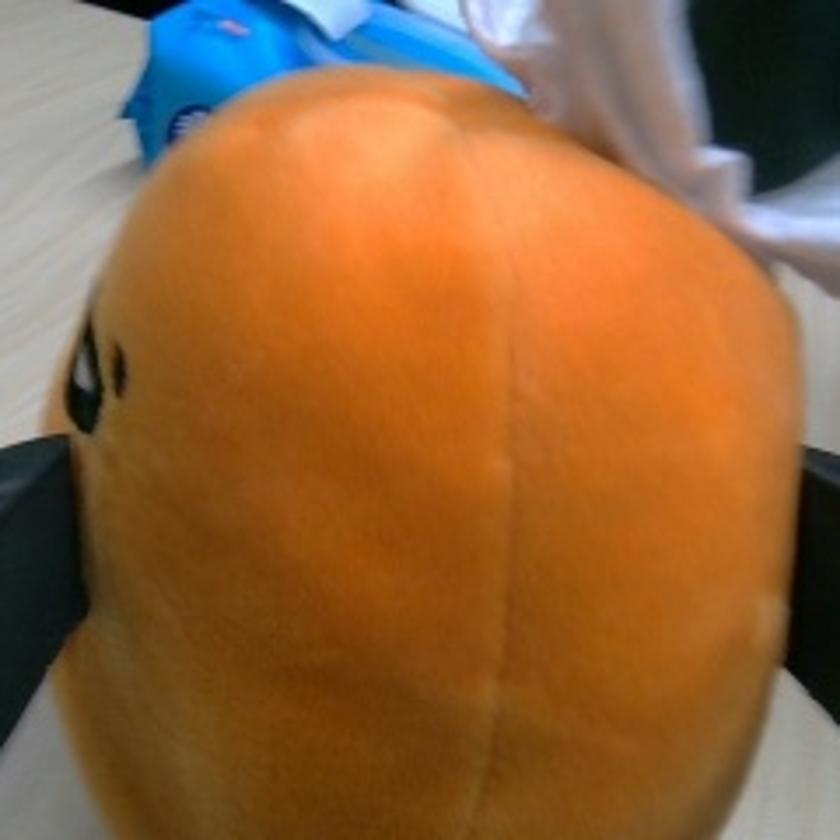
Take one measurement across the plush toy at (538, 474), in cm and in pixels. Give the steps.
Real size ≈ 7.5 cm
Opposite edges: (79, 439), (794, 494)
Size in pixels = √((794 - 79)² + (494 - 439)²) = 717 px
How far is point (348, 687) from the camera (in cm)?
6.9
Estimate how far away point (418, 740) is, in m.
0.069
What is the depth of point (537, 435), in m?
0.063
